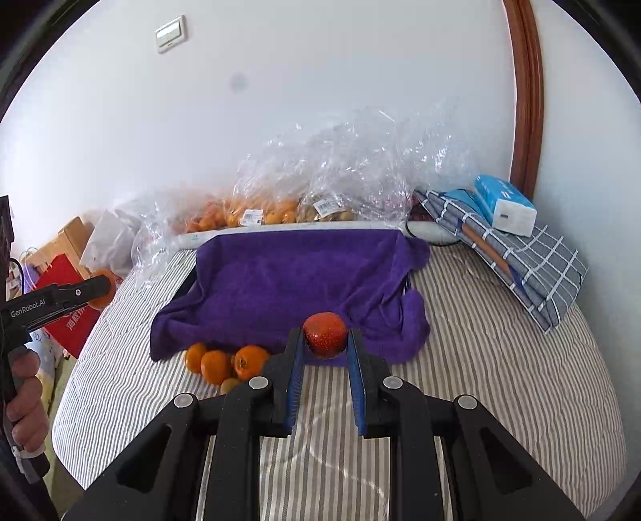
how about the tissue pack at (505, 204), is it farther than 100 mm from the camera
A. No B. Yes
B. Yes
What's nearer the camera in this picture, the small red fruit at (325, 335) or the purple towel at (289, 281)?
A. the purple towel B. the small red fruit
B. the small red fruit
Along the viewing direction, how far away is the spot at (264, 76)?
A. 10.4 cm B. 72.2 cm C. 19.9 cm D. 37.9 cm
D. 37.9 cm
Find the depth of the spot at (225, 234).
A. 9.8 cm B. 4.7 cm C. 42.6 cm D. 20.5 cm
C. 42.6 cm
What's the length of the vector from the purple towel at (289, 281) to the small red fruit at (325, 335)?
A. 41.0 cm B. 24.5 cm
B. 24.5 cm
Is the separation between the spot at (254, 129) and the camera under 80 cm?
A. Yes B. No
A. Yes
